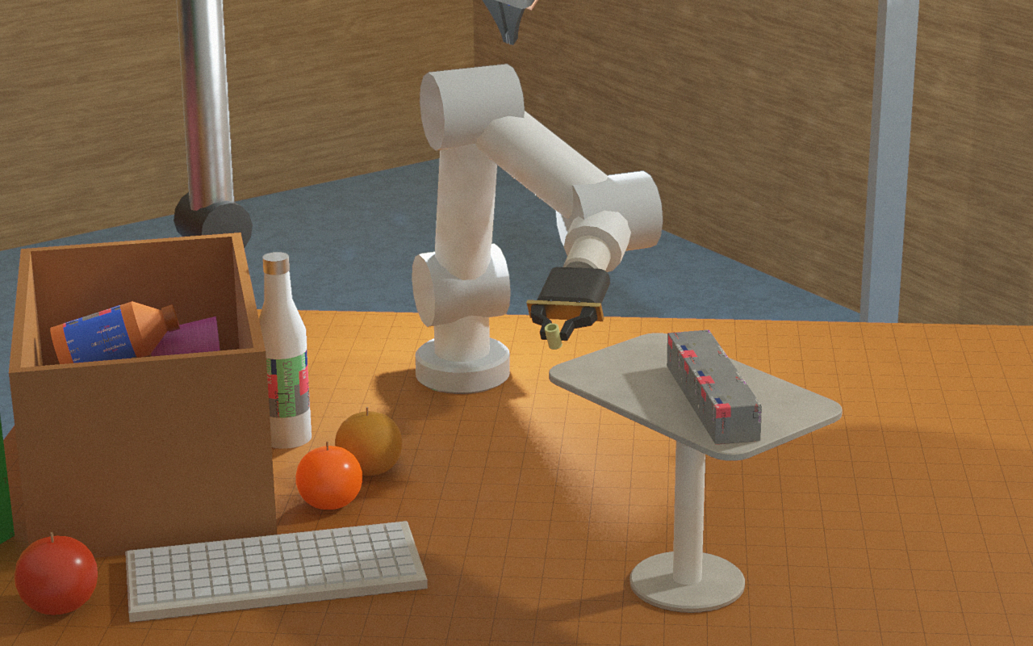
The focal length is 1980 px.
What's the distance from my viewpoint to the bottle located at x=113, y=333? 2.3 m or so.
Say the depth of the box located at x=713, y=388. About 1.9 m from the camera.
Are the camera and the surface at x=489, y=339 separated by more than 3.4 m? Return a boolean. False
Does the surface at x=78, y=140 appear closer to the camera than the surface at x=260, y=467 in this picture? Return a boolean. False
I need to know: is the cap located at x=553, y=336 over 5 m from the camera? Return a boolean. False
